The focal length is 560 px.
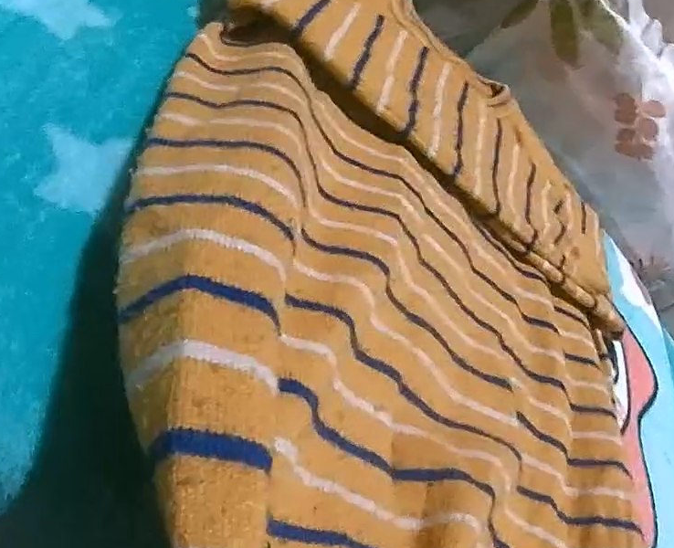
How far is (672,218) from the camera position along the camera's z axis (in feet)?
1.934

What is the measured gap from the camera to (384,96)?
332mm

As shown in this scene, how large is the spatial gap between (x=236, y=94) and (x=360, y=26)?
0.549 ft

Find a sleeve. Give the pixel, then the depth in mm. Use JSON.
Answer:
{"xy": [412, 72], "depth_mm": 382}

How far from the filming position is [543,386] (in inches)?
13.42

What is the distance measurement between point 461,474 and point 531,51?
1.433ft

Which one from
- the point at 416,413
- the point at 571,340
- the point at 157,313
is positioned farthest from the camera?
the point at 571,340

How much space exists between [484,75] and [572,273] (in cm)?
23.9

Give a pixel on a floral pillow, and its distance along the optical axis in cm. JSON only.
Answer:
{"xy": [658, 136], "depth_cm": 51.8}

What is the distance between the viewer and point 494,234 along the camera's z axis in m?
0.383

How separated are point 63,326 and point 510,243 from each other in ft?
1.024

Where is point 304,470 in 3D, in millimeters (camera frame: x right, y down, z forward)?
(-10, 66, 182)

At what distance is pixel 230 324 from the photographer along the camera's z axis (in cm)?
13.0

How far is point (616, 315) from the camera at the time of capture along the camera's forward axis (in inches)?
17.80

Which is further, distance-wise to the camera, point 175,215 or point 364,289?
point 364,289

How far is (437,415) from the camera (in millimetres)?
249

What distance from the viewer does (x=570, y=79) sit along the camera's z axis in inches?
20.05

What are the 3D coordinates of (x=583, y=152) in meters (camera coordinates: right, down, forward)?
(0.268, -0.144, 0.564)
